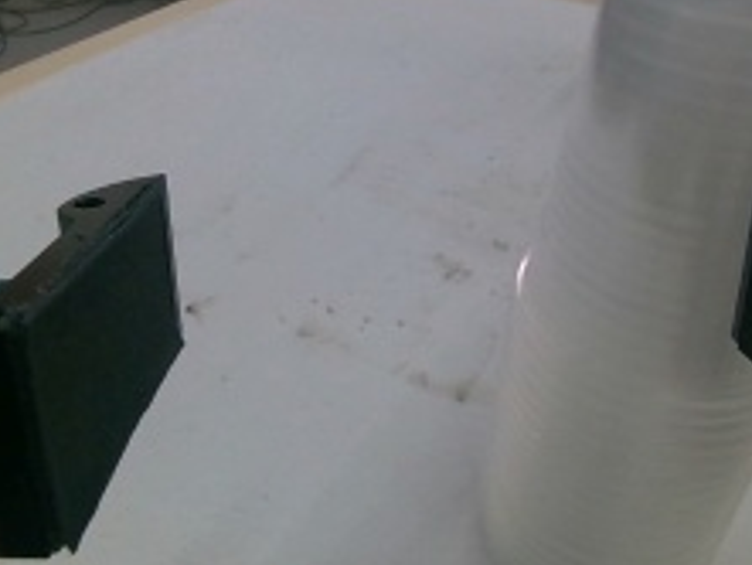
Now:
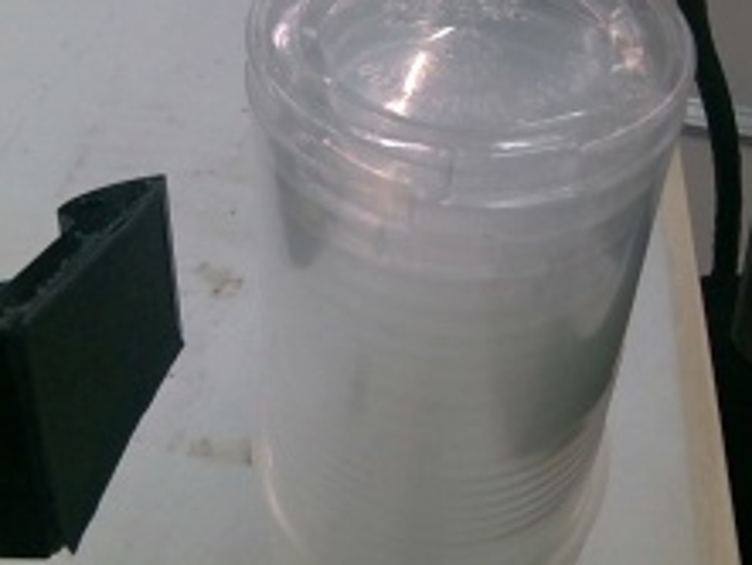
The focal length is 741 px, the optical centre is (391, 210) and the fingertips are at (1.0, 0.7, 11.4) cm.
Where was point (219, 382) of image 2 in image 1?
[441, 337]
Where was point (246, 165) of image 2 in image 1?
[488, 193]
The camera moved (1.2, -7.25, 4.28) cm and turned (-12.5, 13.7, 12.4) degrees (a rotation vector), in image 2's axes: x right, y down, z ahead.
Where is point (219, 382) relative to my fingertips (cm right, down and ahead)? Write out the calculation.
Match in image 1: (441, 337)
Lens distortion: small
Without the rotation = (441, 337) rotated by (12.5, -13.7, -12.4) degrees = (272, 181)
Shift in y = 181 − 382 = -201 px
Pixels from centre = 181 − 210 = -29 px
Depth = (focal length × move down − pixels from centre × move ahead) ÷ shift = (741 × (-7.25) − (-29) × 4.28) ÷ (-201) = (-5372.25 − (-124.12)) ÷ (-201) = -5248.13 ÷ (-201) = 26.1 cm
Right of the camera = (x − centre x) × depth ÷ focal length = (219 − 391) × 26.1 ÷ 741 = -6.1 cm
Down from the camera = (y − centre y) × depth ÷ focal length = (382 − 210) × 26.1 ÷ 741 = 6.1 cm
Offset = (right, down, depth) − fingertips = (-6.1, 6.1, 26.1) − (1.0, 0.7, 11.4) = (-7.1, 5.4, 14.7) cm
Would the fingertips close on that exact spot? no
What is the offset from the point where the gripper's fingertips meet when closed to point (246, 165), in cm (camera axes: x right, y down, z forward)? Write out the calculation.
Match in image 1: (488, 193)
Lens distortion: small
Without the rotation = (488, 193) rotated by (12.5, -13.7, -12.4) degrees = (287, 27)
Shift in y = 27 − 165 = -138 px
Pixels from centre = 27 − 210 = -183 px
Depth = (focal length × move down − pixels from centre × move ahead) ÷ shift = (741 × (-7.25) − (-183) × 4.28) ÷ (-138) = (-5372.25 − (-783.24)) ÷ (-138) = -4589.01 ÷ (-138) = 33.3 cm
Right of the camera = (x − centre x) × depth ÷ focal length = (246 − 391) × 33.3 ÷ 741 = -6.5 cm
Down from the camera = (y − centre y) × depth ÷ focal length = (165 − 210) × 33.3 ÷ 741 = -2.0 cm
Offset = (right, down, depth) − fingertips = (-6.5, -2.0, 33.3) − (1.0, 0.7, 11.4) = (-7.5, -2.7, 21.9) cm
Would the fingertips close on that exact spot? no
